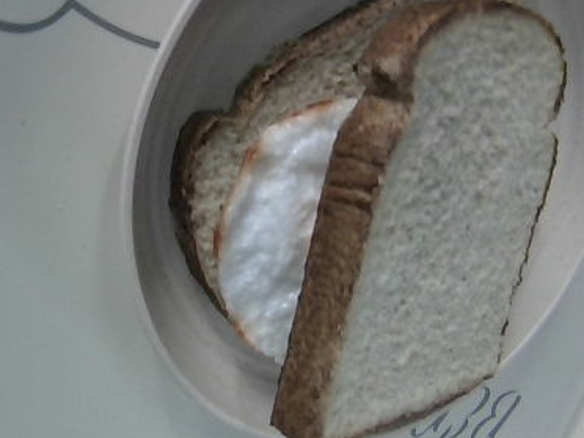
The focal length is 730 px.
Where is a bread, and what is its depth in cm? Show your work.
Pixel: (440, 167)
Edge pixels: (374, 429), (481, 1)
Size in pixels = sqrt((481 - 374)^2 + (429 - 1)^2) = 441 px
True size ≈ 13.1 cm
Depth = focal length * true size / size in pixels = 730 * 13.1 / 441 = 21.7 cm
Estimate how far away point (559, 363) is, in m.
0.346
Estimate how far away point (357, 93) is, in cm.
21.4
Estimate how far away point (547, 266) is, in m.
0.281
